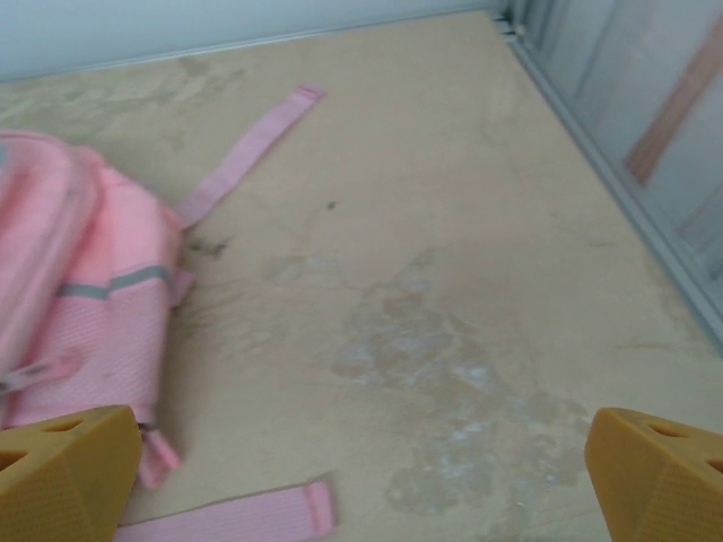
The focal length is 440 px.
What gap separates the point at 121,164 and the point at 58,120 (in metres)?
0.098

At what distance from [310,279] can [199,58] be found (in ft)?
1.017

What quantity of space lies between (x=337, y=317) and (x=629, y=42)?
1.168 ft

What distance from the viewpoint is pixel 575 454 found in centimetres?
24.8

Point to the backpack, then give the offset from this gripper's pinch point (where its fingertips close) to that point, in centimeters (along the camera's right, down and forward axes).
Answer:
[79,271], offset (-18.8, -3.4, 19.4)

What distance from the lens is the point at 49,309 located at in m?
0.269

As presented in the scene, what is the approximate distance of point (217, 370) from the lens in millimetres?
282

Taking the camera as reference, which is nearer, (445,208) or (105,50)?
(445,208)

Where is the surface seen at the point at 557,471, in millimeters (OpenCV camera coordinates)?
(108, 113, 244)

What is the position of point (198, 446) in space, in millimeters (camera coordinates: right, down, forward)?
(-97, 104, 257)

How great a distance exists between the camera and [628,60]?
39.2cm

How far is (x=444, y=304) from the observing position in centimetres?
30.3

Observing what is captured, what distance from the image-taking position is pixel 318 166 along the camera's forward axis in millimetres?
379

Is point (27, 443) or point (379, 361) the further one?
point (379, 361)

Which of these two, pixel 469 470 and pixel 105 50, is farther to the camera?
pixel 105 50

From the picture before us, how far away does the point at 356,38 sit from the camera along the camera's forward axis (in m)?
0.478

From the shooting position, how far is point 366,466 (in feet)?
0.814

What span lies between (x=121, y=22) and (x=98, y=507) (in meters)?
0.552
